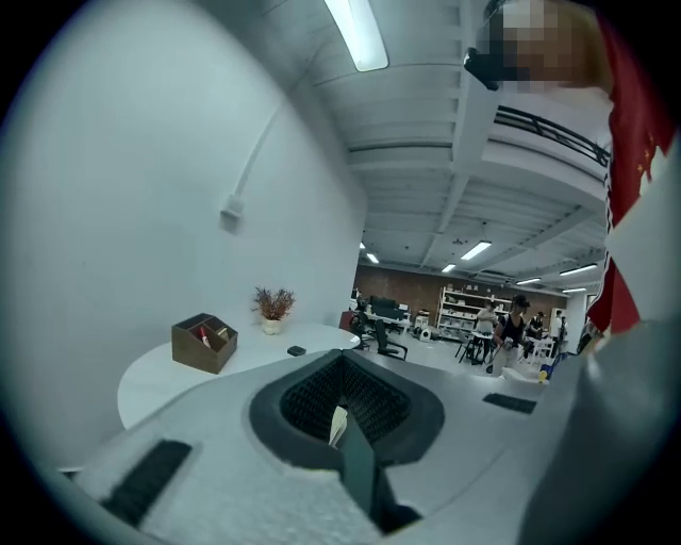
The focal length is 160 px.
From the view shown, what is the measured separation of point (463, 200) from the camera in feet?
6.40

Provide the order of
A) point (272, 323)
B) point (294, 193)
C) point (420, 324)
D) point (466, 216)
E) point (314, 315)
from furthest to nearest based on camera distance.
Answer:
1. point (420, 324)
2. point (466, 216)
3. point (314, 315)
4. point (294, 193)
5. point (272, 323)

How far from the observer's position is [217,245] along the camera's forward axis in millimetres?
624

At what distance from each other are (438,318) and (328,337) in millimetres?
5062

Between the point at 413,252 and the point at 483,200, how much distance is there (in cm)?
286.1

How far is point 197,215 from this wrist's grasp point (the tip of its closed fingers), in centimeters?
77.5

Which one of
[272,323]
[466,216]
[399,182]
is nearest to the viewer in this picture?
[272,323]

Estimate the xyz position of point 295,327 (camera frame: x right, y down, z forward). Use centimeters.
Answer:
(-30.9, 38.6, 104.5)

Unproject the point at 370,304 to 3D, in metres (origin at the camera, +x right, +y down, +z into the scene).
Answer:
(0.875, 0.967, 4.485)

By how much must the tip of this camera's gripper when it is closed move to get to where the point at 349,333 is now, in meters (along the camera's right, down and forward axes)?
(0.060, 0.410, 1.028)

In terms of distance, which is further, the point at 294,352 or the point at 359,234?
the point at 359,234

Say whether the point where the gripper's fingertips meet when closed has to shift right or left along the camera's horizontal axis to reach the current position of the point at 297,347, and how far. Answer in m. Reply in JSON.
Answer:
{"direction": "left", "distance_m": 0.209}

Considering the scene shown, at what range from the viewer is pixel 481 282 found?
4457 millimetres

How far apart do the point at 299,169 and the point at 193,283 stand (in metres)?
0.98

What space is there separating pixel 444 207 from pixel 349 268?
1.86 m

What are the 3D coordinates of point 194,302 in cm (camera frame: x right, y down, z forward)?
(-63.3, 13.7, 54.4)

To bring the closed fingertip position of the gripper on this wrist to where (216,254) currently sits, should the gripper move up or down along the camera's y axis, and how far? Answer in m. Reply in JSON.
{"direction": "up", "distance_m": 0.129}

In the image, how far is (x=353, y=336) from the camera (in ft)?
3.55

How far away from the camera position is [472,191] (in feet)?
5.53

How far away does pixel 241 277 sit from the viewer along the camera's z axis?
0.77 m

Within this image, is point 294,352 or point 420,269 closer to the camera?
point 294,352

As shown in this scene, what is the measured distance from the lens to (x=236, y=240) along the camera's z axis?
71.3cm

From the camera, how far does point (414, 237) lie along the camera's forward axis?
3.74 meters

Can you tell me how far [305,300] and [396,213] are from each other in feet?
8.12

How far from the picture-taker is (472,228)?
2569 mm

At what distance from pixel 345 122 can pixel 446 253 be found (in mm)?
4364

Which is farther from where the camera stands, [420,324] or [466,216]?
[420,324]
